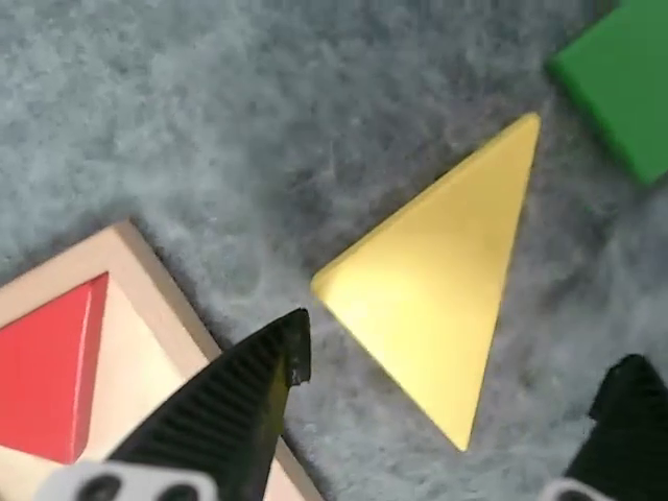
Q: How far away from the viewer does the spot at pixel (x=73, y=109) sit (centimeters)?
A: 12.6 cm.
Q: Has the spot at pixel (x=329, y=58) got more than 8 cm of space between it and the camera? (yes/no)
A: Yes.
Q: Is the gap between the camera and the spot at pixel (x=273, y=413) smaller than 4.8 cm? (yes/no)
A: No.
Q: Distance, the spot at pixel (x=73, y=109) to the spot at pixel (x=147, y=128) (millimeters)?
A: 21 mm.
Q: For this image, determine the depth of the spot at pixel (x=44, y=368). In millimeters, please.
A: 143 mm.
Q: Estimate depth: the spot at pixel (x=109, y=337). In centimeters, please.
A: 14.7 cm.
